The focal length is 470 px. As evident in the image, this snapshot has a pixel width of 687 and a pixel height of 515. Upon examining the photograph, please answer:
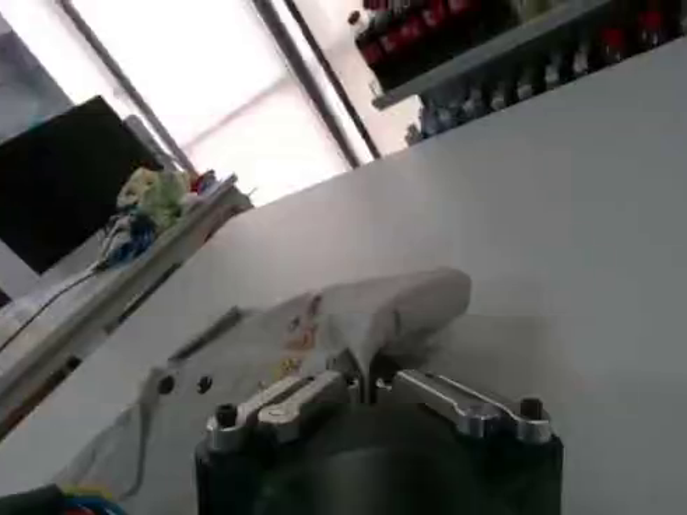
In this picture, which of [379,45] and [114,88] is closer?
[379,45]

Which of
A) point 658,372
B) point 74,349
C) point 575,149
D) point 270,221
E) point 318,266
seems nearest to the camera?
point 658,372

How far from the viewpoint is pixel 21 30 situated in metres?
2.957

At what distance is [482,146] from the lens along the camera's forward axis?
1.505ft

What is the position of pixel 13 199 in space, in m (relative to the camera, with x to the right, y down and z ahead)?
(-0.875, -0.153, 1.235)

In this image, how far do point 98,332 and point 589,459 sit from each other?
1109 mm

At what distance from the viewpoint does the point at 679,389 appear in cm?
16.5

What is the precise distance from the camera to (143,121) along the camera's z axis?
300.3cm

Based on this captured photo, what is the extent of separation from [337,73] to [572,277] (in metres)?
2.078

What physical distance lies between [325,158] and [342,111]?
1.083 ft

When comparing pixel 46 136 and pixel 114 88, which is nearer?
pixel 46 136

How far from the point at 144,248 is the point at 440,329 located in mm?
1073

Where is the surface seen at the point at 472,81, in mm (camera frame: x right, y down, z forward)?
(396, -538, 1422)

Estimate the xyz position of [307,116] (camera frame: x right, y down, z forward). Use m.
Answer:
(-0.187, -0.722, 2.404)

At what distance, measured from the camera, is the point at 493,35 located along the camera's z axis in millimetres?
1150

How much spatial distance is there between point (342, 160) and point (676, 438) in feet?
7.895

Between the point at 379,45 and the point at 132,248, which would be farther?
the point at 379,45

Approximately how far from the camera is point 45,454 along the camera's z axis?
18.45 inches

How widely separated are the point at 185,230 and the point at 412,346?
1.098 meters

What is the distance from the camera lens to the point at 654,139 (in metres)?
0.300

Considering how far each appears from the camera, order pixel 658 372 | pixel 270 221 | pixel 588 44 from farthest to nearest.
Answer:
pixel 588 44 > pixel 270 221 > pixel 658 372

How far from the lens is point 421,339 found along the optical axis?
10.49 inches

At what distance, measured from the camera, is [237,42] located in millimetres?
2312
